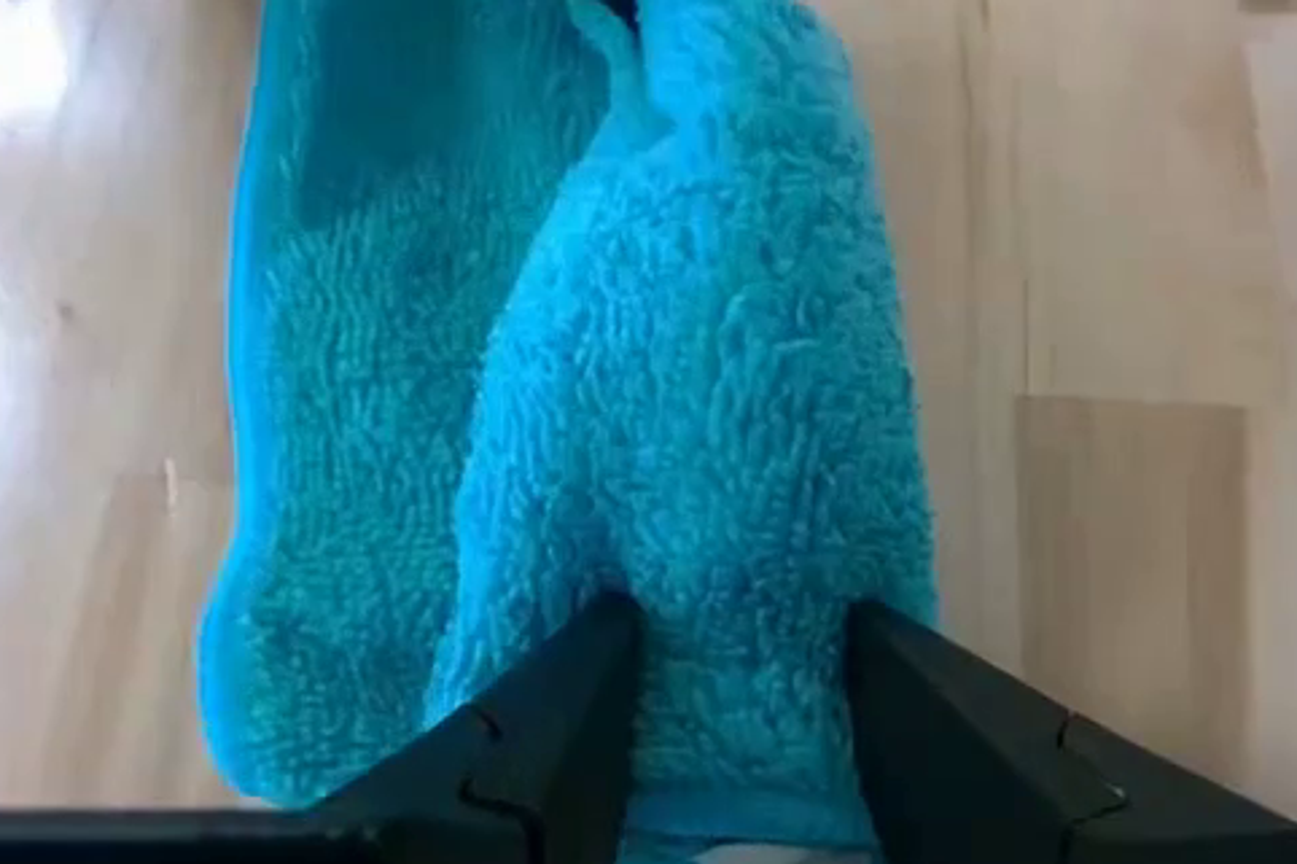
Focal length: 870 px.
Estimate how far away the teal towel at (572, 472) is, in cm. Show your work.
Physical size: about 9.0 cm
Opposite edges: (238, 472), (921, 472)
Apparent size = 921 - 238 = 683 px
Depth = focal length * physical size / apparent size = 870 * 9.0 / 683 = 11.5 cm
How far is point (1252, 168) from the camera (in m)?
0.115
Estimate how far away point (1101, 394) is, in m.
0.108
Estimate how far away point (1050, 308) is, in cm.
11.2
